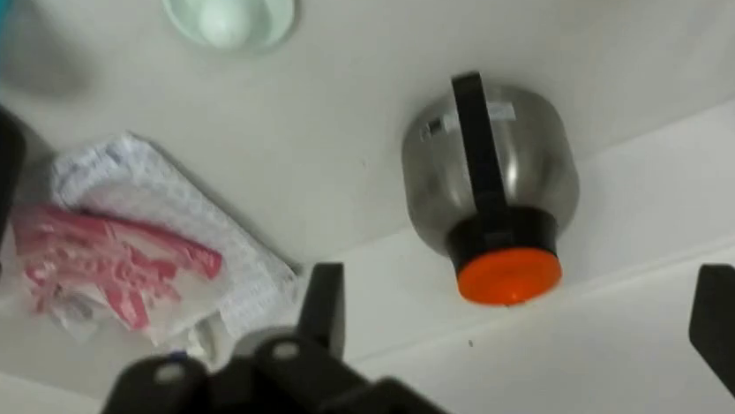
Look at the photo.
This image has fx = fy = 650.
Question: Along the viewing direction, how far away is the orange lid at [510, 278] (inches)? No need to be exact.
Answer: 22 inches

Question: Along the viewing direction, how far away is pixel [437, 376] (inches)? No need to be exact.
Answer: 27 inches

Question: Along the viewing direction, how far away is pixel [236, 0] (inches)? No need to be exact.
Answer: 19 inches

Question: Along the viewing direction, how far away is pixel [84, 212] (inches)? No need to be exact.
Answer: 26 inches

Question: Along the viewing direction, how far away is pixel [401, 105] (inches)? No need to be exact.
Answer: 25 inches

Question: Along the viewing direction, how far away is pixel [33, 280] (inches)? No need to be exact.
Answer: 25 inches

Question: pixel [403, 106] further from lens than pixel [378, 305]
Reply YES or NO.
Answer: NO

